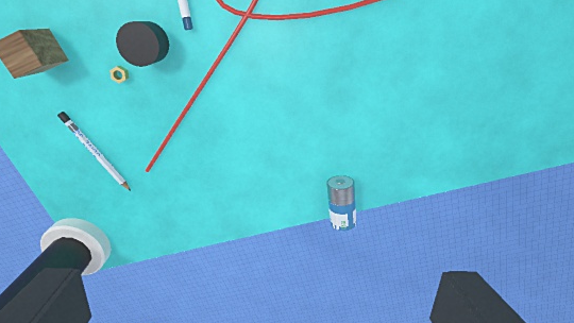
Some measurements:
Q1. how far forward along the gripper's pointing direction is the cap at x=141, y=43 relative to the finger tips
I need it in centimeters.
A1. 24.1 cm.

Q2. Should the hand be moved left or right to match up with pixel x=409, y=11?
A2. Right.

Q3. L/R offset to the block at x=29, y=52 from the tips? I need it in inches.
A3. Left 9.0 in.

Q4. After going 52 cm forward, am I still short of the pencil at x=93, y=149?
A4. No.

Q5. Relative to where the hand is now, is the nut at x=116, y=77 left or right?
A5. Left.

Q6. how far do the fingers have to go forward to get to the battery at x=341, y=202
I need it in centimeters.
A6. 23.6 cm.

